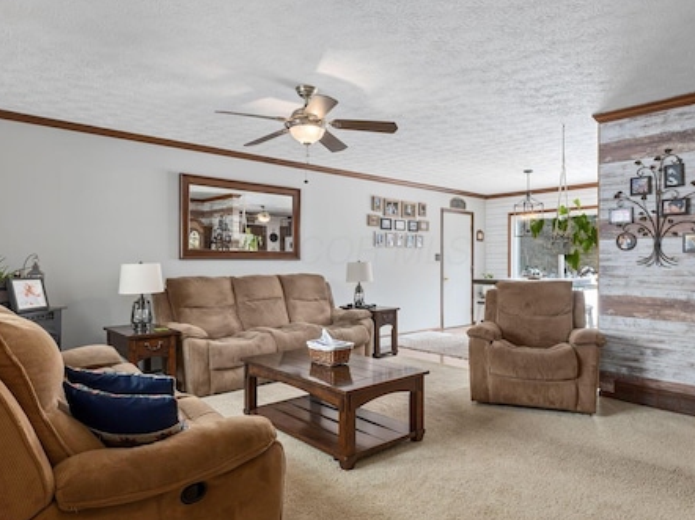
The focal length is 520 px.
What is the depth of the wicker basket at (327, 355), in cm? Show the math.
Edge pixels: (308, 355), (351, 355)
Actual size ~ 27.8 cm
Size in the image = 351 - 308 = 43 px
Depth = focal length * actual size / size in the image = 520 * 27.8 / 43 = 336.2 cm
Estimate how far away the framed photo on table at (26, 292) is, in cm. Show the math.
Edge pixels: (9, 294), (47, 295)
Actual size ~ 27.9 cm
Size in the image = sqrt((47 - 9)**2 + (295 - 294)**2) = 38 px
Depth = focal length * actual size / size in the image = 520 * 27.9 / 38 = 381.8 cm
